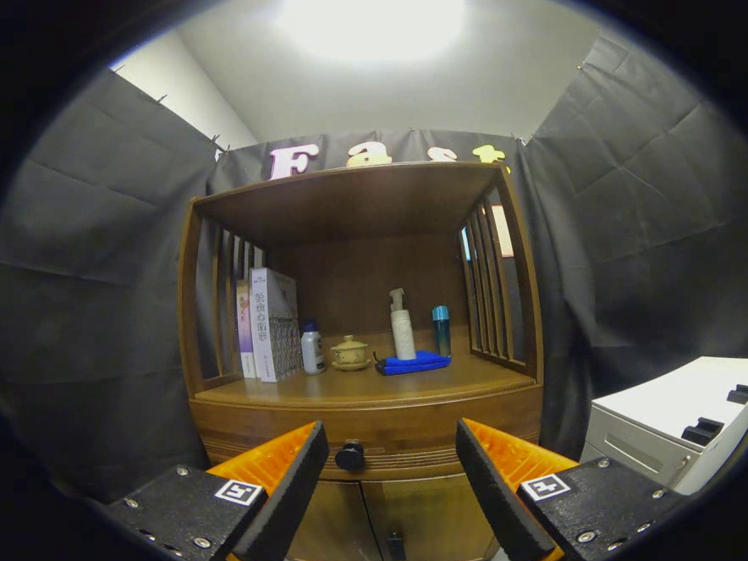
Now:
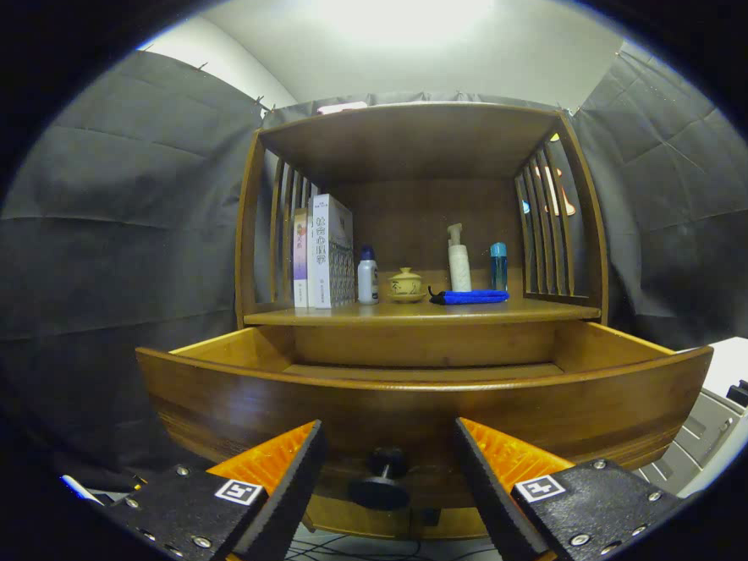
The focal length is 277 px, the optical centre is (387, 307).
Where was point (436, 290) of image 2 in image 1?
[381, 355]
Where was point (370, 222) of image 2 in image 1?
[315, 284]
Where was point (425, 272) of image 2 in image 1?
[369, 336]
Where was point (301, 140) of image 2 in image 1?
[239, 208]
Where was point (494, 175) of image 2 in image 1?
[436, 230]
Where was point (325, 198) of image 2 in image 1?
[263, 273]
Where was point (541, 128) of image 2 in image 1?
[481, 182]
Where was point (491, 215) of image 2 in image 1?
[434, 271]
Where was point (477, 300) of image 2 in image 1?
[420, 368]
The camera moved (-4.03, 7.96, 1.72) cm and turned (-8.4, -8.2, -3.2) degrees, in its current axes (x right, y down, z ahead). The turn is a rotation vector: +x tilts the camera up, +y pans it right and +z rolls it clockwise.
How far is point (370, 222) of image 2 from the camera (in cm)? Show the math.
Same point in image 1: (315, 284)
Lens distortion: too large to triangulate
Estimated depth ≈ 71.6 cm
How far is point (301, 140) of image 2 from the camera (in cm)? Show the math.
Same point in image 1: (239, 208)
Lens distortion: too large to triangulate
Estimated depth ≈ 43.7 cm
